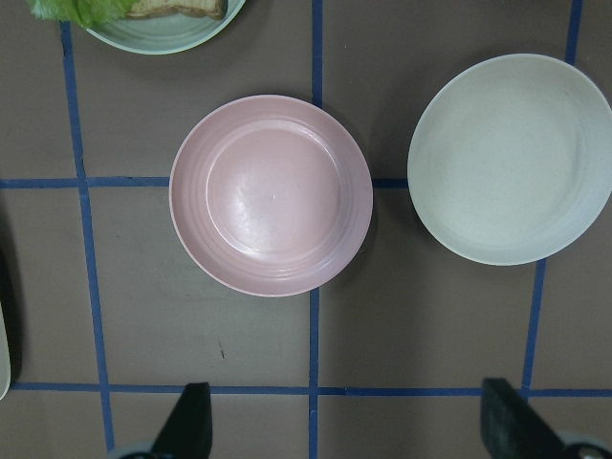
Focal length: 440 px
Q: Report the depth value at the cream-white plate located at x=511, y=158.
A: Approx. 44.1 cm.
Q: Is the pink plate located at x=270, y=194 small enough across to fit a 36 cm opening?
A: Yes.
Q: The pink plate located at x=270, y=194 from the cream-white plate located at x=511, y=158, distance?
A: Approx. 24.4 cm.
